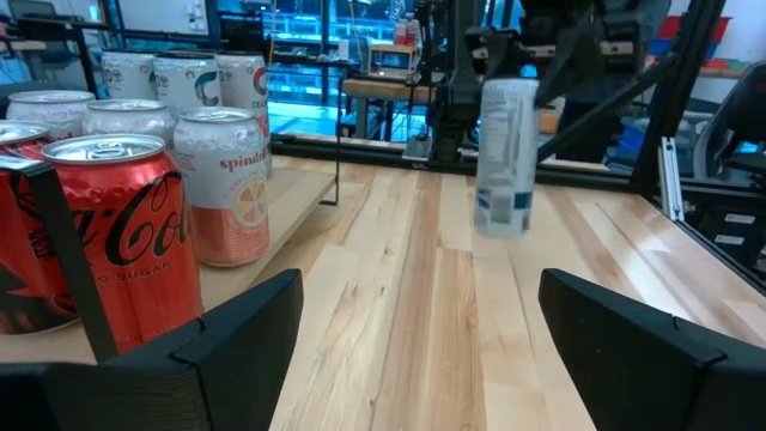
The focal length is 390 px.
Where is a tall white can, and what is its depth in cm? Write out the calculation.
Location: (509, 113)
Edge pixels: (479, 155), (536, 159)
Size in pixels = √((536 - 479)² + (159 - 155)²) = 57 px
Actual size ≈ 5.2 cm
Depth = focal length · actual size / size in pixels = 390 · 5.2 / 57 = 35.6 cm
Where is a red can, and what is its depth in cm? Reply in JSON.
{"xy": [36, 299], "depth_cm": 22.6}
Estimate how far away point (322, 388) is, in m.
0.28
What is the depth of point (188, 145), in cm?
27.9
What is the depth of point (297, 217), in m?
0.43
